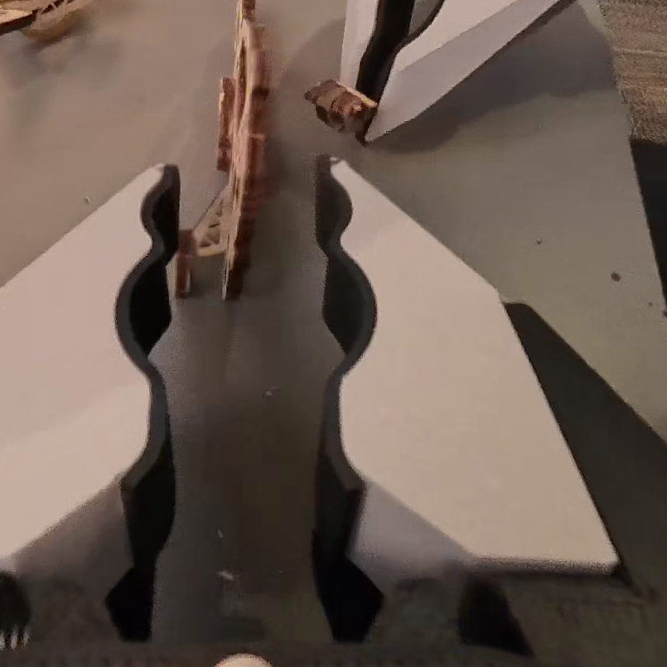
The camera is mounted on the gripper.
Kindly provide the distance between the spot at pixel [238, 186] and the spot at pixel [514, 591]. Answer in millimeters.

About 104 millimeters

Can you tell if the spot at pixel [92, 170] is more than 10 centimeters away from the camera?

Yes

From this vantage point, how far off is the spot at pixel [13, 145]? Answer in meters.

About 0.172 meters

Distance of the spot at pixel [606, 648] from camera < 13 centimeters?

Yes

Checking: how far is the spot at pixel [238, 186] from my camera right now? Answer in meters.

About 0.145 meters

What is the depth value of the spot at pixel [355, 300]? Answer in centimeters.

About 10.0 centimeters

